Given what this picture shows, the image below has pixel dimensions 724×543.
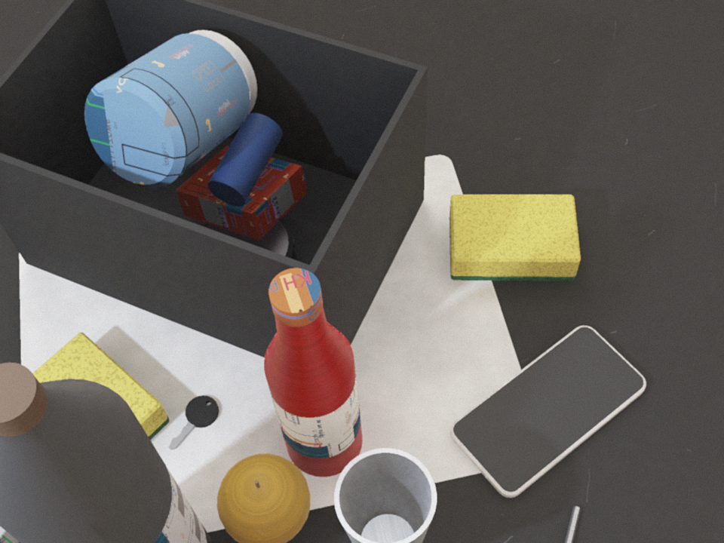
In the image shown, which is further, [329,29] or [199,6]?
[329,29]

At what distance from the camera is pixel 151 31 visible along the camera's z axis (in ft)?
2.680

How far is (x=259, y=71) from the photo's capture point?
79.9cm

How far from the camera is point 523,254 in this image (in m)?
0.785

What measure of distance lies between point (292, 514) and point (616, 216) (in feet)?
1.299

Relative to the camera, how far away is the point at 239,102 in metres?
0.745

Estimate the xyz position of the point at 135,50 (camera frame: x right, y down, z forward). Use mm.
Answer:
(-204, -199, 851)

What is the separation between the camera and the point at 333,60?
0.747 metres

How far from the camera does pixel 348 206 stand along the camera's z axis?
2.132 ft

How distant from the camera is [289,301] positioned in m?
0.541

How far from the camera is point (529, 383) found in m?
0.750

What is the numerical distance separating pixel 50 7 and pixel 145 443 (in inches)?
26.20

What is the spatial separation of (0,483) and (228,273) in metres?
0.253

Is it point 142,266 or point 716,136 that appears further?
point 716,136

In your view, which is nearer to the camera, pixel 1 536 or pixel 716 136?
pixel 1 536

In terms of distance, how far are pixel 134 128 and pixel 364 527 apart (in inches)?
13.35

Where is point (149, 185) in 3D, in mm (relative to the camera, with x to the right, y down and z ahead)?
(-161, -66, 717)
